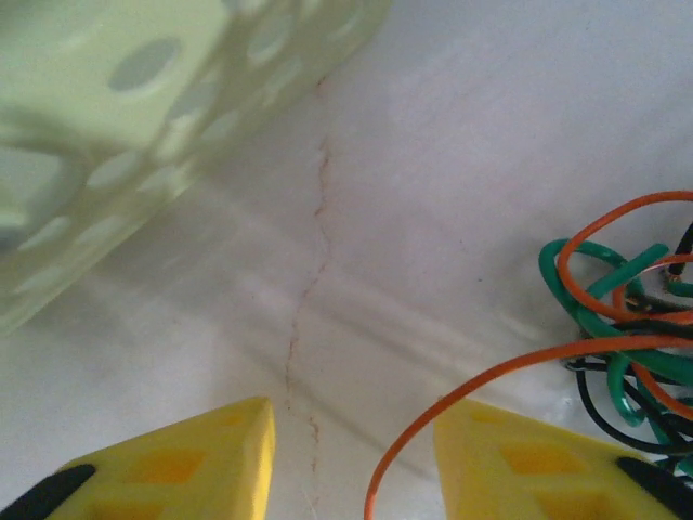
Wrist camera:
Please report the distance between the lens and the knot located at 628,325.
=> About 3.4 inches
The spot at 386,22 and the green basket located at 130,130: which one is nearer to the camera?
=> The green basket located at 130,130
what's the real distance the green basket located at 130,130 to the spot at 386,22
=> About 2.6 inches
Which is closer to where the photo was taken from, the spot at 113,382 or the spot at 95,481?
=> The spot at 95,481
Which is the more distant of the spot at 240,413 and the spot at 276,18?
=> The spot at 240,413
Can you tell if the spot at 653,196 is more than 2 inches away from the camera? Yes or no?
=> Yes
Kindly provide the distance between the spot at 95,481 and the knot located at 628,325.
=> About 3.9 inches
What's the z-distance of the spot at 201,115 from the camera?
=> About 2.6 inches
